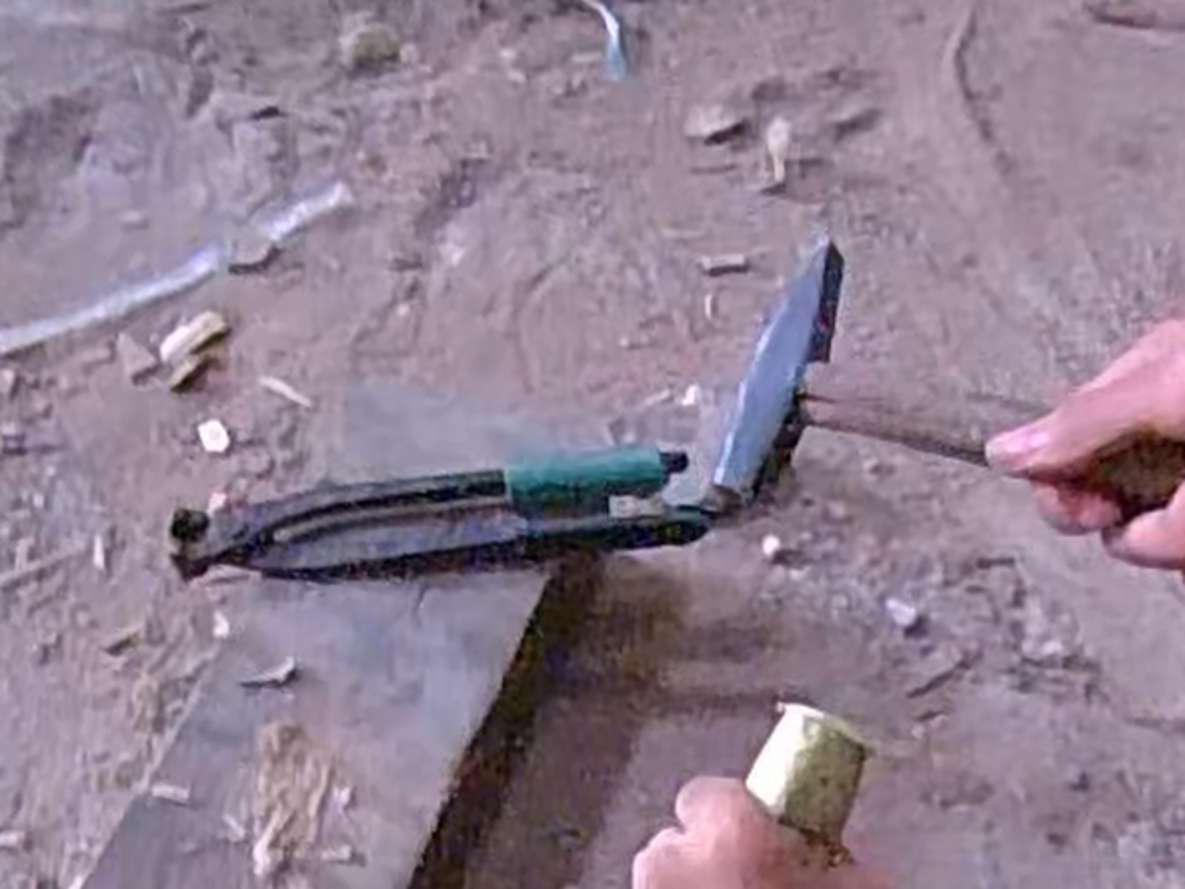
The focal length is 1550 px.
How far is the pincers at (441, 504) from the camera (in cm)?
65.8
